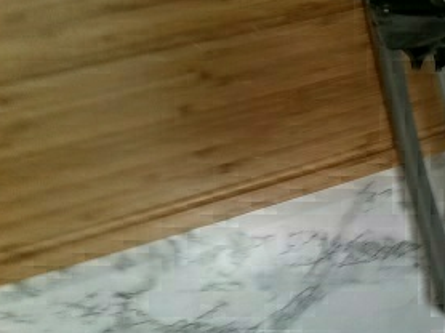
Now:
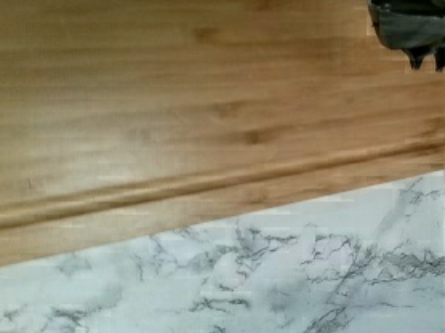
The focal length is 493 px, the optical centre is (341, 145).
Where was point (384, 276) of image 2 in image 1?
[350, 259]
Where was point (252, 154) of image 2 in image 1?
[224, 180]
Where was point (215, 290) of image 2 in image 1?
[217, 276]
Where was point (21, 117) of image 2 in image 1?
[80, 176]
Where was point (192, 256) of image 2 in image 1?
[199, 254]
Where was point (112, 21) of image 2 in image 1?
[125, 112]
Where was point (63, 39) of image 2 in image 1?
[98, 128]
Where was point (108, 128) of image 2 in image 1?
[129, 176]
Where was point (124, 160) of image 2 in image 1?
[141, 194]
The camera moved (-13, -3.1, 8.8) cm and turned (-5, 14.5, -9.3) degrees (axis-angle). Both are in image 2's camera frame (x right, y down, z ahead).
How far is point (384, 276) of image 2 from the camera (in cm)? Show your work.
In image 1: (350, 259)
Lens distortion: small
Without the rotation = (350, 259) rotated by (5, -14.5, 9.3) degrees = (209, 207)
Parallax in x = 209 - 384 = -175 px
Pixels from centre = 209 - 341 = -132 px
Depth = (focal length * move right - pixels from centre * move ahead) / parallax = (493 * (-13) - (-132) * 8.8) / (-175) = (-6409 - (-1161.6)) / (-175) = -5247.4 / (-175) = 30.0 cm
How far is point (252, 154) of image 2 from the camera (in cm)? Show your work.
In image 1: (224, 180)
Lens distortion: small
Without the rotation = (224, 180) rotated by (5, -14.5, 9.3) degrees = (80, 106)
Parallax in x = 80 - 252 = -172 px
Pixels from centre = 80 - 341 = -261 px
Depth = (focal length * move right - pixels from centre * move ahead) / parallax = (493 * (-13) - (-261) * 8.8) / (-172) = (-6409 - (-2296.8)) / (-172) = -4112.2 / (-172) = 23.9 cm
